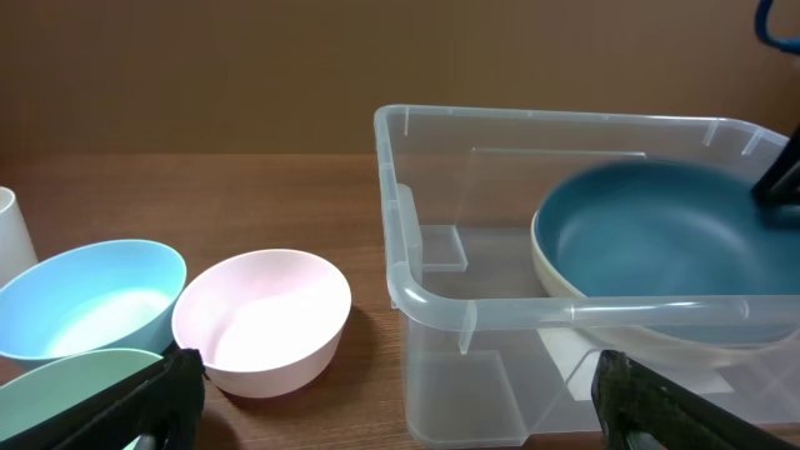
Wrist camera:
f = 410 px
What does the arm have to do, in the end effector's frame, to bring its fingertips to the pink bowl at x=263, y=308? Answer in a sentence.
Go 11.2 centimeters left, 13.3 centimeters down and 19.6 centimeters forward.
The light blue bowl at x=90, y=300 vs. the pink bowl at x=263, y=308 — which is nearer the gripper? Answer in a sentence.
The pink bowl is the nearer one.
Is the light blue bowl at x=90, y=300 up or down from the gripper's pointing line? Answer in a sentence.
Shift down.
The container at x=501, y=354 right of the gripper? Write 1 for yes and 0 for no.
1
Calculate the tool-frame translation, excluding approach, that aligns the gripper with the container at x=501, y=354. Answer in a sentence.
The sideways and vertical offset from the gripper's axis to the container at x=501, y=354 is 4.8 centimeters right and 6.6 centimeters down.
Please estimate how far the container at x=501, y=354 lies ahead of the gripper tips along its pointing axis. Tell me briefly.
7.4 centimeters forward.
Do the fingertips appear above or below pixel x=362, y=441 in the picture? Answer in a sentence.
In the picture, the fingertips are above pixel x=362, y=441.
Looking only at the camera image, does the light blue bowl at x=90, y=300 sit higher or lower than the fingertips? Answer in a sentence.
The light blue bowl at x=90, y=300 is higher in the camera image.
